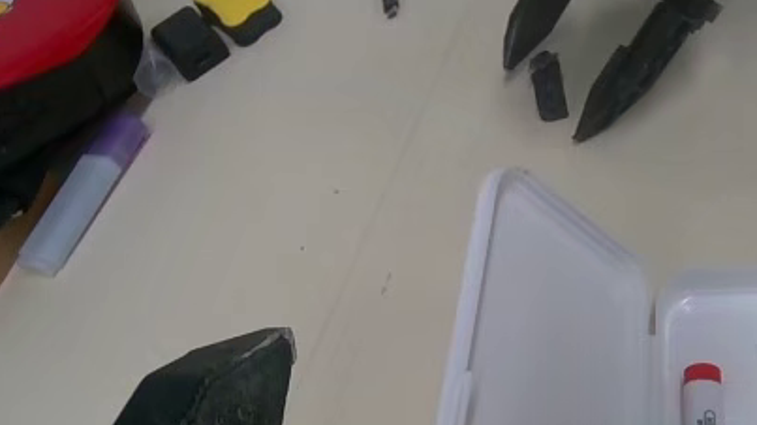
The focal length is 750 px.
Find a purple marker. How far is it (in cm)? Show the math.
Position in the image: (49, 245)
Edge pixels: (33, 270), (134, 116)
Size in the image = sqrt((134 - 33)^2 + (270 - 116)^2) = 184 px
Physical size: about 11.2 cm
Depth = focal length * physical size / size in the image = 750 * 11.2 / 184 = 45.7 cm
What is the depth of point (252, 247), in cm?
38.7
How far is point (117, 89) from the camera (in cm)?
45.0
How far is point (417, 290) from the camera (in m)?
0.339
